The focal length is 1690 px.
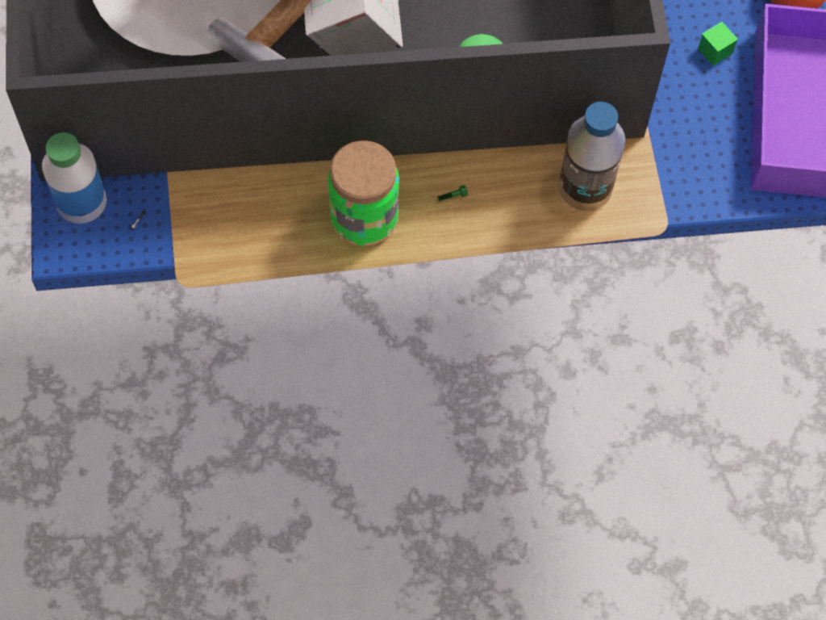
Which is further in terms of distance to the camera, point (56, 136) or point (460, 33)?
point (460, 33)

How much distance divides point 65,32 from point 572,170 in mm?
544

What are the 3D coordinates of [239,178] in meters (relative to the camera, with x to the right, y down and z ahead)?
(-0.171, -0.129, 1.664)

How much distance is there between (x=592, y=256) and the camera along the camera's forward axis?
2.65 meters

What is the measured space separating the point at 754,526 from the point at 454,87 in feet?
3.74

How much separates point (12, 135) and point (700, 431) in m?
1.19

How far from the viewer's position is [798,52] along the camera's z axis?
173.1 cm

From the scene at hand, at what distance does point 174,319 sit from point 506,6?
1020 mm

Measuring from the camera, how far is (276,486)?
2.49 metres

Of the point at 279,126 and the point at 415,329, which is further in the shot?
the point at 415,329

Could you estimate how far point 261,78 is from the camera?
1527 mm

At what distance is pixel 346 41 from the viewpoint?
65.72 inches

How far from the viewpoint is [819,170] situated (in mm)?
1621

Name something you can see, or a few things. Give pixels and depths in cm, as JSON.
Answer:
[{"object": "jar", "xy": [363, 193], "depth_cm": 154.7}]

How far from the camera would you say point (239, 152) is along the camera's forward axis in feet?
5.39

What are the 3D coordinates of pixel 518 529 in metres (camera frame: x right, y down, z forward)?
(0.154, 0.320, 2.467)

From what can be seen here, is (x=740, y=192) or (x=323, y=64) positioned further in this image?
(x=740, y=192)

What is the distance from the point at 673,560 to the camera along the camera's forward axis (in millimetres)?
2450
